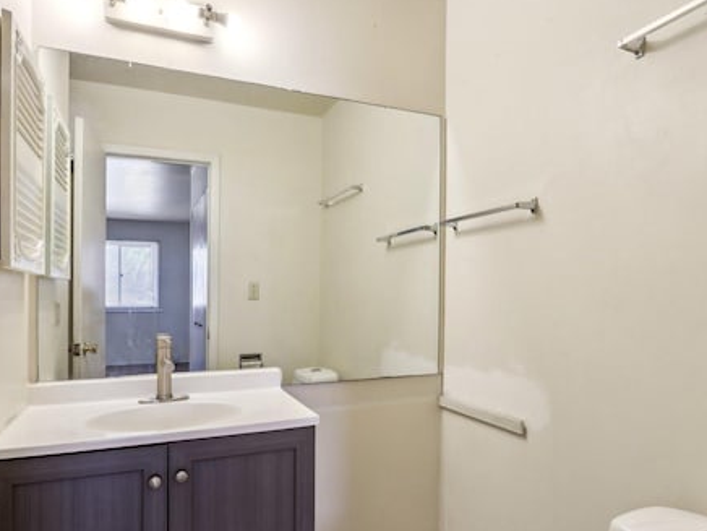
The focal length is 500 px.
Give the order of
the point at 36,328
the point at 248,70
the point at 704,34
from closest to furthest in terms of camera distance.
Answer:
the point at 704,34 → the point at 36,328 → the point at 248,70

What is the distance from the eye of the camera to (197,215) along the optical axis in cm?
190

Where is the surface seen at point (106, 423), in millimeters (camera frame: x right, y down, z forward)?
(-761, 487, 1545)

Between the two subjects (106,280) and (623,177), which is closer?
(623,177)

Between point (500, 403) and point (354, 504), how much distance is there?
0.74 meters

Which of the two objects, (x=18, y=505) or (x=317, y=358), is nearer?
(x=18, y=505)

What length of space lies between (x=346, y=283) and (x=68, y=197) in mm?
1063

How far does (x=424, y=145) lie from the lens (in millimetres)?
2196

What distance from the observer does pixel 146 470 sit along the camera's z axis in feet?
4.24

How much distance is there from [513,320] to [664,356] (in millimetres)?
566

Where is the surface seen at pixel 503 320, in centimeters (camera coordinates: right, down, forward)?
(55, 20, 180)

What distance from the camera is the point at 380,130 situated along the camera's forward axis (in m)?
2.14

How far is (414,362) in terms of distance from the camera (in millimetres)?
2143

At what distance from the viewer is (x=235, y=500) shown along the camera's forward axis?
1.38 metres

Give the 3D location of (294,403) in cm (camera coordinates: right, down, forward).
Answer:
(-20, 47, 166)

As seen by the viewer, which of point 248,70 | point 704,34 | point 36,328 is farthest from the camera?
point 248,70

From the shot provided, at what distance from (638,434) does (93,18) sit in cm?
211

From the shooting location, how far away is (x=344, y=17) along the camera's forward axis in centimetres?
205

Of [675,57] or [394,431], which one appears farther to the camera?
[394,431]

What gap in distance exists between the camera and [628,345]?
1.32m

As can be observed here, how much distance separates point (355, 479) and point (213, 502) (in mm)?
790

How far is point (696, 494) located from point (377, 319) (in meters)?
1.29

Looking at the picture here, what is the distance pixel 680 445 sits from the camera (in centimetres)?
118
